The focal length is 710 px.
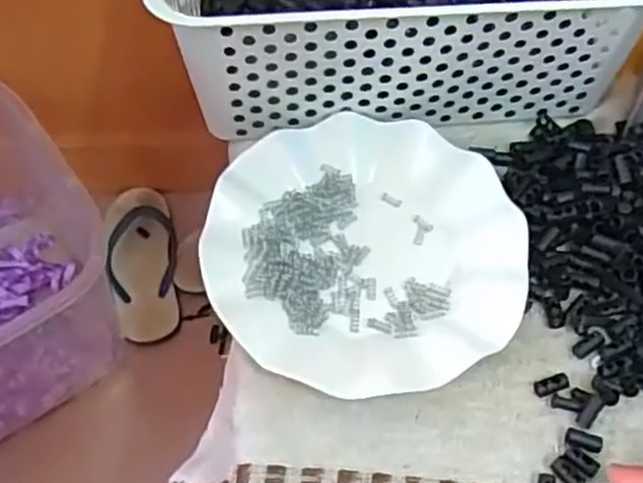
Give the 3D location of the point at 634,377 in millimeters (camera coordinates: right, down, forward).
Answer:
(173, 75, 383)

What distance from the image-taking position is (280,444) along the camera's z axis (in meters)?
0.372

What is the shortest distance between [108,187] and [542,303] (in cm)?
74.3

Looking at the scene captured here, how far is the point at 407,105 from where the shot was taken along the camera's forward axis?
0.454m

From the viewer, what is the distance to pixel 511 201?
424 millimetres

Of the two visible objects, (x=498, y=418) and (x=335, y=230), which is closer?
(x=498, y=418)

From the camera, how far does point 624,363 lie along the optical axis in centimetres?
38.6

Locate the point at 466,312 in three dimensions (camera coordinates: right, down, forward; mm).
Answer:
(82, 40, 398)

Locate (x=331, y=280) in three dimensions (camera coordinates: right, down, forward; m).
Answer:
(0.006, 0.023, 0.414)

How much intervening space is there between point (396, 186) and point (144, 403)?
591 mm

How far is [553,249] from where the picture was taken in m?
0.425

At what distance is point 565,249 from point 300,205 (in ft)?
0.544

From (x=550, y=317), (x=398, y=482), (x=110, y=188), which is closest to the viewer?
(x=398, y=482)

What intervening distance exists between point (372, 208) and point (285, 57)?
10.6 cm

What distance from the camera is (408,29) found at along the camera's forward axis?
0.396 metres

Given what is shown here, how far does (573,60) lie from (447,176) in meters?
0.105

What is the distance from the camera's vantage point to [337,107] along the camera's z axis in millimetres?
452

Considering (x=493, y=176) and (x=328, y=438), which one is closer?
(x=328, y=438)

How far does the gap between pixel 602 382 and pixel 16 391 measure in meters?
0.708

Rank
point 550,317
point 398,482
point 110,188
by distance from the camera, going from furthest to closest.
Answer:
1. point 110,188
2. point 550,317
3. point 398,482

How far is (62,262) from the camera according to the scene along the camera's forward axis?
0.955 metres

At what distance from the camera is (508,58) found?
1.397ft
